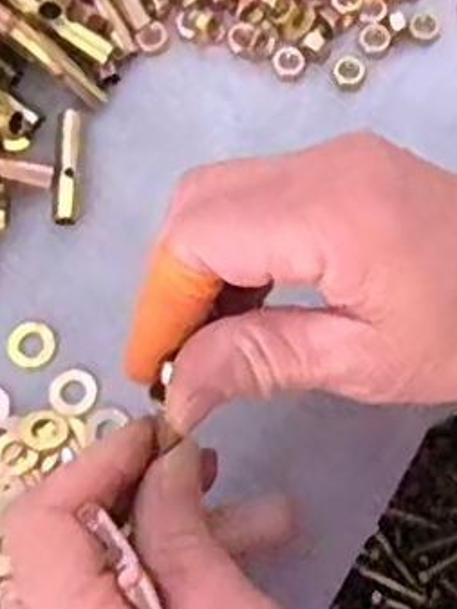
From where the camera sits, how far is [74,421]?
1.188ft

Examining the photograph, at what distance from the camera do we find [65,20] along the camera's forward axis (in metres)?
0.382

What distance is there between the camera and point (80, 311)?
0.372 meters

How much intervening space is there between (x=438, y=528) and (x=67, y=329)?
36.0 centimetres

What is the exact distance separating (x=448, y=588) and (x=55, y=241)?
0.388m

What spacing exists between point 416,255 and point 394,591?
0.434 meters

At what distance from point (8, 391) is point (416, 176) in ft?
0.556

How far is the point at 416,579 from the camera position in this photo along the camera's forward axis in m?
0.646

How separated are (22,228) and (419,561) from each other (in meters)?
0.382

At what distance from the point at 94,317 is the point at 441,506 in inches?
13.94

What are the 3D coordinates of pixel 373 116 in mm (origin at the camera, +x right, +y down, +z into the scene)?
(55, -71, 389)

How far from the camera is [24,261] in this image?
376 millimetres

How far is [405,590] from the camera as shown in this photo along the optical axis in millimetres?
645

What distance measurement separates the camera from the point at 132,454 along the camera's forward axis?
0.947ft

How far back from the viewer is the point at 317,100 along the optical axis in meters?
0.390

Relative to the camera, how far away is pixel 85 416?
363 mm

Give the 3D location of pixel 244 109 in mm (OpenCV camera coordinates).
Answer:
(6, -73, 389)

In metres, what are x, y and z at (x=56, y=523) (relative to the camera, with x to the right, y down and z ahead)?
(-0.044, 0.056, 0.269)
